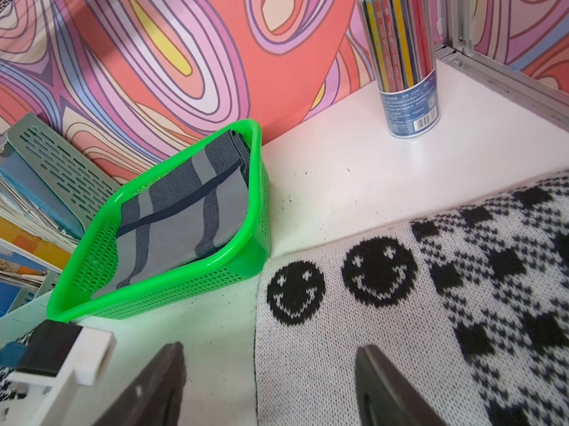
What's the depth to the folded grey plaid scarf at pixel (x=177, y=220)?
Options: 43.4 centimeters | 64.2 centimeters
43.4 centimeters
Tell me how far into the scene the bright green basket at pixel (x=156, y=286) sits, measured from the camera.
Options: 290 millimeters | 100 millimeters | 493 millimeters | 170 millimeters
290 millimeters
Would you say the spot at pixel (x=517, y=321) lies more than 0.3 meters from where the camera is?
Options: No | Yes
No
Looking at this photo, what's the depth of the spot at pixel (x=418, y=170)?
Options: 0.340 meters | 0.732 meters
0.340 meters
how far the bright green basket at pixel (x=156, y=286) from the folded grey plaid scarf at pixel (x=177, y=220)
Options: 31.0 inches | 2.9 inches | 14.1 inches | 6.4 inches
6.4 inches
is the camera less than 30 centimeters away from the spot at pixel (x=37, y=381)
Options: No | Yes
Yes
